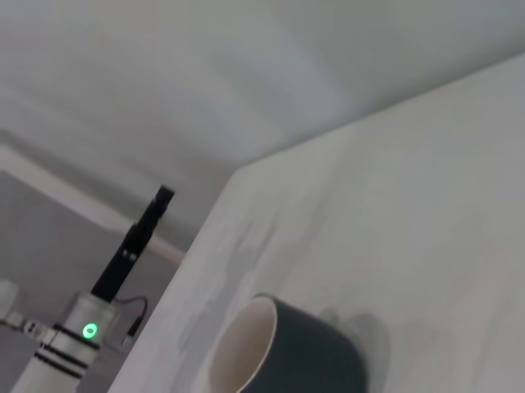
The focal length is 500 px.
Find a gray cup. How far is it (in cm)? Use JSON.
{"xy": [276, 348], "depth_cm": 31.7}
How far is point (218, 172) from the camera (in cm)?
95.6
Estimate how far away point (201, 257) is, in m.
0.809
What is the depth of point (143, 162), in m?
1.045
